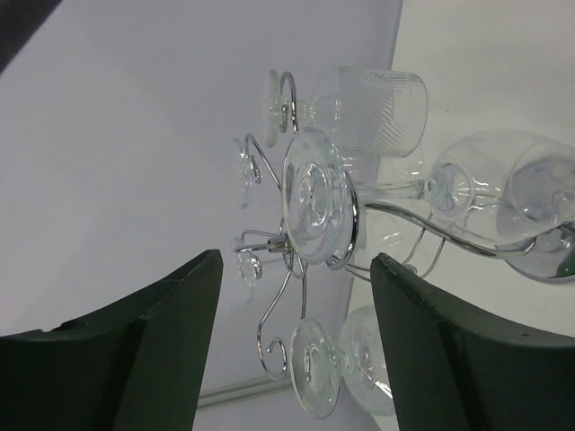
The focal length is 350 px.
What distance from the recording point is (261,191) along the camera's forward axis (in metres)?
0.69

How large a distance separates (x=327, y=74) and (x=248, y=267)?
0.20 m

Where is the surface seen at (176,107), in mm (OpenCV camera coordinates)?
(-193, -182, 583)

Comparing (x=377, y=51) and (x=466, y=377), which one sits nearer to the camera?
(x=466, y=377)

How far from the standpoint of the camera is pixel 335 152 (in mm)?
167

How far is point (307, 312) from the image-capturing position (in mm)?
856

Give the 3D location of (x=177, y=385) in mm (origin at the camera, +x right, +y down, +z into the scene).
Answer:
(-33, 49, 102)

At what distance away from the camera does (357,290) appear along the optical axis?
81.8 centimetres

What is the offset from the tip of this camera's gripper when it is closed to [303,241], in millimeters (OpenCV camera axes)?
(5, -5, 47)

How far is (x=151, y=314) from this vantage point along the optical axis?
0.273 ft

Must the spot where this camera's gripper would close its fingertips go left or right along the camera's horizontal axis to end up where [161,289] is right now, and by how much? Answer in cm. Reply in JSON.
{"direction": "left", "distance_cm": 3.8}

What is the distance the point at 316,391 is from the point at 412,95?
0.705 ft

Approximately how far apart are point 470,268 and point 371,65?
0.41m

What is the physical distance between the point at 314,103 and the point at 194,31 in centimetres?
40.8

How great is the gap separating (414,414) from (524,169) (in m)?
0.42

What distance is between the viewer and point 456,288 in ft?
1.76

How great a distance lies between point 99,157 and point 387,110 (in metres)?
0.50

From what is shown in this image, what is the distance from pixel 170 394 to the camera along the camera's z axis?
0.315 feet

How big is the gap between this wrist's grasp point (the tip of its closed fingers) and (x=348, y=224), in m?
0.03

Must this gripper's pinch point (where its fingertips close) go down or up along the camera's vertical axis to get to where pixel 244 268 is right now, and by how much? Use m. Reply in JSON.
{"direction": "down", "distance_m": 0.037}

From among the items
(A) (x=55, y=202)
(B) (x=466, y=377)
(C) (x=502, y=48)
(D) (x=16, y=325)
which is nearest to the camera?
(B) (x=466, y=377)

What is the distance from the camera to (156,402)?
8.7 cm

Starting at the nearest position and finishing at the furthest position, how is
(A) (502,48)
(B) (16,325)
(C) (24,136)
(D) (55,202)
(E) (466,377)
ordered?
(E) (466,377), (A) (502,48), (C) (24,136), (D) (55,202), (B) (16,325)

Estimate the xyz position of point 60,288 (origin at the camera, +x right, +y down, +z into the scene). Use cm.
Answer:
(-42.1, 13.2, 63.2)

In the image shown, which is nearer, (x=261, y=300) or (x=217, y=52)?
(x=217, y=52)

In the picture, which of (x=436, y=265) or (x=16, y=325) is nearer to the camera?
(x=436, y=265)

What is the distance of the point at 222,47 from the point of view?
1.872ft
